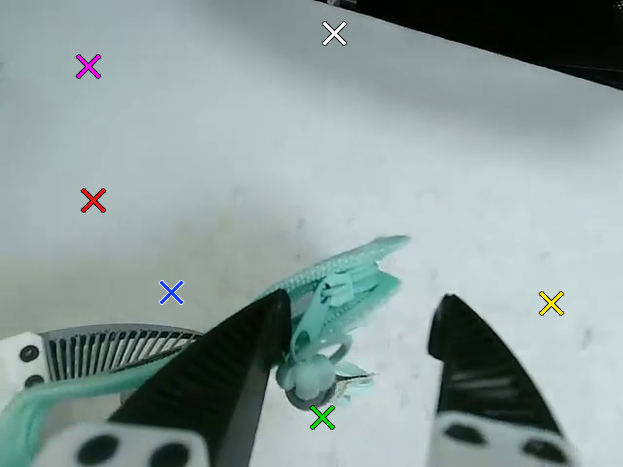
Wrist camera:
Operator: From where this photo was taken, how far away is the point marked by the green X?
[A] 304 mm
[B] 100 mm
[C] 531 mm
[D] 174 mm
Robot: [A]
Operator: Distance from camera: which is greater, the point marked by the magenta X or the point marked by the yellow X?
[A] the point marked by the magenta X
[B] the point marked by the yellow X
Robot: [A]
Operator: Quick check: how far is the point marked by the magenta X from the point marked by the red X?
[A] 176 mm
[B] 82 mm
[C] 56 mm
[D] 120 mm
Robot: [A]
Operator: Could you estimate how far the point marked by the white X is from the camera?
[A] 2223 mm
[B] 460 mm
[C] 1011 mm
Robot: [B]
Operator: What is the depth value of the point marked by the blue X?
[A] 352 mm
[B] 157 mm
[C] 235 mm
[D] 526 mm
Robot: [A]
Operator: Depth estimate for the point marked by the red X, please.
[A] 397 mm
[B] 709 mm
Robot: [A]
